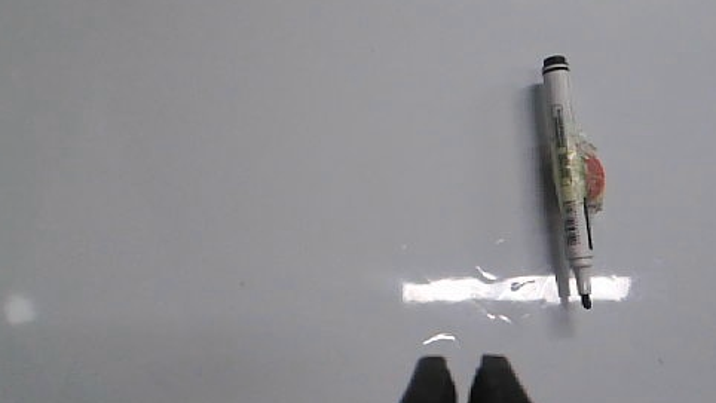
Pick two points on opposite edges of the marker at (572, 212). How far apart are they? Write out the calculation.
Real span ~ 13.6 cm
Opposite edges: (556, 57), (583, 307)
Apparent span = sqrt((583 - 556)**2 + (307 - 57)**2) = 251 px
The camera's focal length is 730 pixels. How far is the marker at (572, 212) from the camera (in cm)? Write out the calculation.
Depth = focal length * real span / apparent span = 730 * 13.6 / 251 = 39.6 cm
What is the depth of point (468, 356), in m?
0.386
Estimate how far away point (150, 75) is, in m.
0.390
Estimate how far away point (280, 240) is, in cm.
38.3
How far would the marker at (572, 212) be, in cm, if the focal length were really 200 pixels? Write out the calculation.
Depth = focal length * real span / apparent span = 200 * 13.6 / 251 = 10.8 cm
